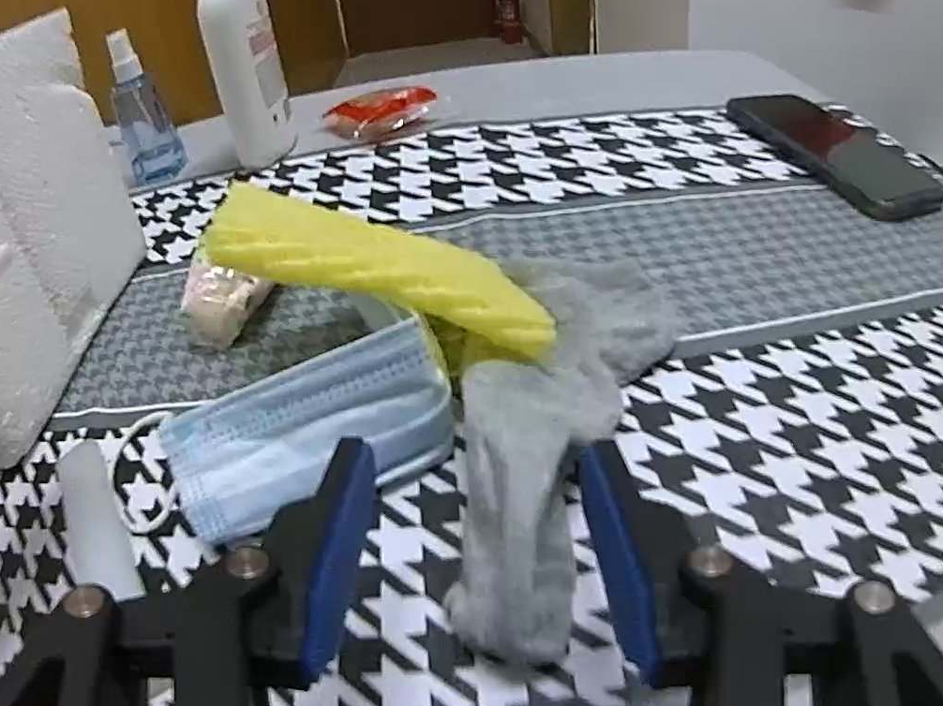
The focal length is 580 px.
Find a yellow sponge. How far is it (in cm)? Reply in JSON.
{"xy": [381, 267], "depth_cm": 16.4}
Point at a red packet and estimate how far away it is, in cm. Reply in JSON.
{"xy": [381, 109], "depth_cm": 38.5}
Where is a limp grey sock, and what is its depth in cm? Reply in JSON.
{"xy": [521, 491], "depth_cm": 13.4}
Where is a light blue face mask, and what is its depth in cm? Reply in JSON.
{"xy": [307, 426], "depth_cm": 16.6}
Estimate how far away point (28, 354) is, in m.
0.20
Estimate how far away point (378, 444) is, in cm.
16.5
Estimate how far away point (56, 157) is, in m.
0.22
